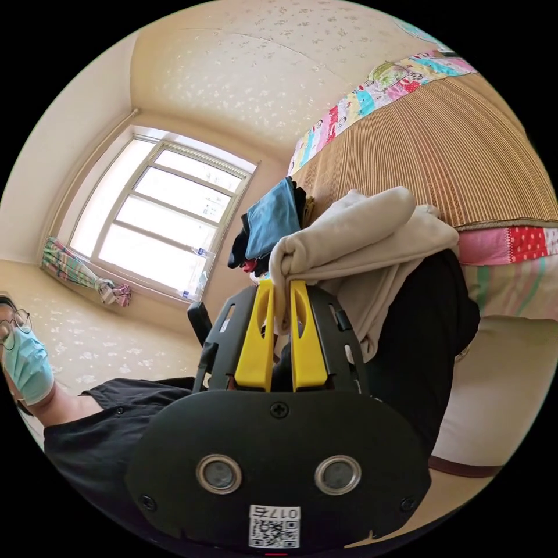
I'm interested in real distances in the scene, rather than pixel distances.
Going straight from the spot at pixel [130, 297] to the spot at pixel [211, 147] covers 212 cm.
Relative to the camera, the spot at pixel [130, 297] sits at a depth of 131 cm.
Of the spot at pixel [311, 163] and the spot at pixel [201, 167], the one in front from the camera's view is the spot at pixel [311, 163].
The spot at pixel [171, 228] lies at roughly 170 cm from the camera.
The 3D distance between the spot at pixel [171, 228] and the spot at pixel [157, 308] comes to 98 cm.
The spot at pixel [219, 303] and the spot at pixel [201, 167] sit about 192 cm from each other.
